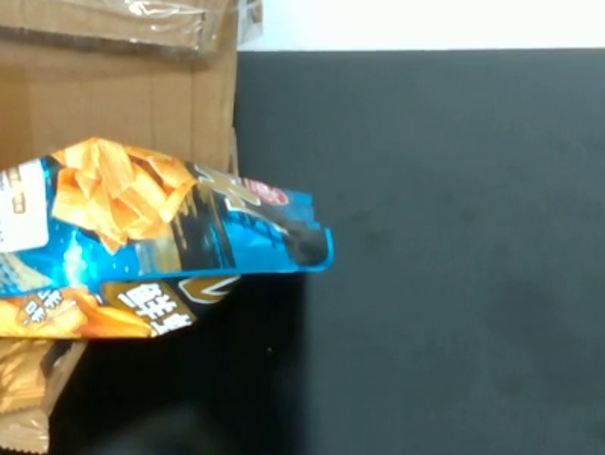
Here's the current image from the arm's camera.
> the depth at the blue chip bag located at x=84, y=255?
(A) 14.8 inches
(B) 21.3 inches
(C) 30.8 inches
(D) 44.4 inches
A
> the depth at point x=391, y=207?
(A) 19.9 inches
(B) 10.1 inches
A
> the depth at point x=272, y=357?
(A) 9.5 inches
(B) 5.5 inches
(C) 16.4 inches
C
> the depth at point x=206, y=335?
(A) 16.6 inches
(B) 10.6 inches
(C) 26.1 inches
A
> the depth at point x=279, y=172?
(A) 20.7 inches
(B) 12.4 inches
A
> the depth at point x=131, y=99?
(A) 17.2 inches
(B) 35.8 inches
A
